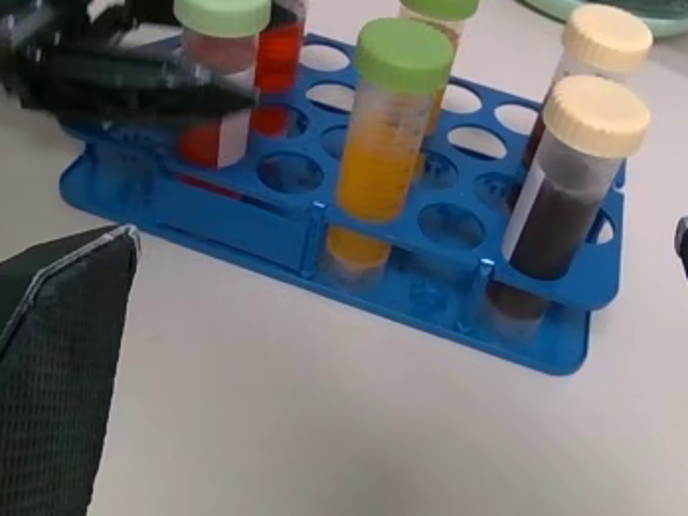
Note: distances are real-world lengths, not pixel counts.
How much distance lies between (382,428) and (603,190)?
4.53 inches

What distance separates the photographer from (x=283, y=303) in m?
0.324

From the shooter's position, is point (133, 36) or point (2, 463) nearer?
point (2, 463)

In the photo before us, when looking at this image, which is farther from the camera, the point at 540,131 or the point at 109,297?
the point at 540,131

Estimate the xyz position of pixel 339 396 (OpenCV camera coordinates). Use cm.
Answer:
(-0.2, 5.1, 29.6)

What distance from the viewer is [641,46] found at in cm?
29.0

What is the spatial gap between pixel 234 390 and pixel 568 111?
0.500 feet

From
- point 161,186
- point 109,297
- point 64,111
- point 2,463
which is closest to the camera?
point 2,463

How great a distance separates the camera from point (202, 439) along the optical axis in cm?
27.3

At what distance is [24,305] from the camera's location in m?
0.070

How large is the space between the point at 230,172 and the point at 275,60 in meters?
0.067

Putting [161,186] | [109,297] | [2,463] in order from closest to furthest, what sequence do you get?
[2,463] < [109,297] < [161,186]

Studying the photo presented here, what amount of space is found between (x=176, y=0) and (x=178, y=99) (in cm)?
3.4

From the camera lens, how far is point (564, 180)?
0.265 m

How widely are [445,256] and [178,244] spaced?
11.7 centimetres

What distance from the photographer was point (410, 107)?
0.862 feet

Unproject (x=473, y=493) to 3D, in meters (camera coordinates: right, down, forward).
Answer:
(0.045, 0.081, 0.277)

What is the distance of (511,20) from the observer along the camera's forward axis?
0.546m

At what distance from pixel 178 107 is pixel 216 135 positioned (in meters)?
0.038

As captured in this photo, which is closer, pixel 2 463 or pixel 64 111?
pixel 2 463

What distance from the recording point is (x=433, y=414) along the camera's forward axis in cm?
29.8

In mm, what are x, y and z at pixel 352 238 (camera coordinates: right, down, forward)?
(3, -8, 312)

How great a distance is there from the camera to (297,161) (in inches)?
12.86
